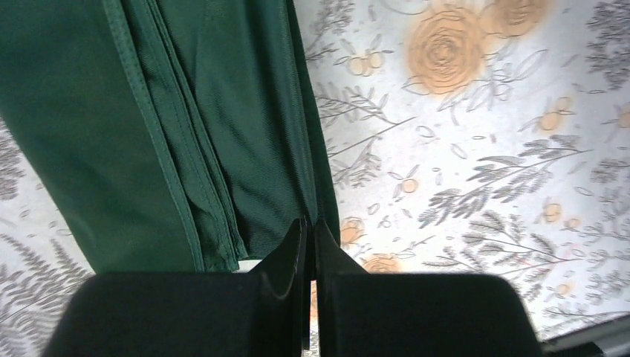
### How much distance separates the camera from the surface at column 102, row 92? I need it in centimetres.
16.4 cm

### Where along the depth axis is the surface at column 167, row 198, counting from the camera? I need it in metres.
0.183 m

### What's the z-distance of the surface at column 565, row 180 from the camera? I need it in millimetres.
201 mm

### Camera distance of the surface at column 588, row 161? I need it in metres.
0.197 m

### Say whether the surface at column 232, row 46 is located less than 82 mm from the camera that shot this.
No

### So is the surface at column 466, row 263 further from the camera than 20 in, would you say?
No

